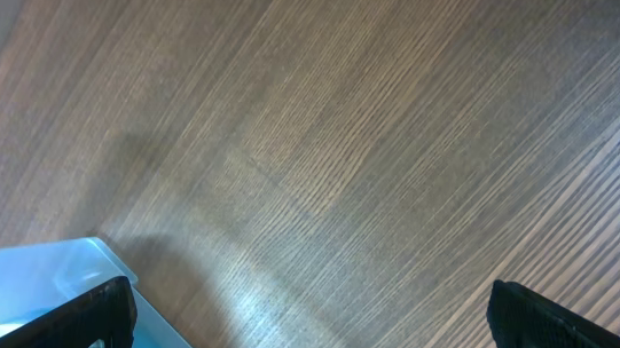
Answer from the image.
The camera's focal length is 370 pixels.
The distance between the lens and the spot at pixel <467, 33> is 0.255 metres.
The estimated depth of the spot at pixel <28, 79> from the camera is 0.392 metres.
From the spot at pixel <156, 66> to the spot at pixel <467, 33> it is 0.265 metres.
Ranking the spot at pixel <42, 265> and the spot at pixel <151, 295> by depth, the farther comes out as the spot at pixel <151, 295>.
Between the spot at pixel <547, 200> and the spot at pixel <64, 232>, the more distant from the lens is the spot at pixel <64, 232>.
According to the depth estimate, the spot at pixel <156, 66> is 0.340 metres from the camera.
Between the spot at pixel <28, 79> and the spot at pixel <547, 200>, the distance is 0.493 metres.
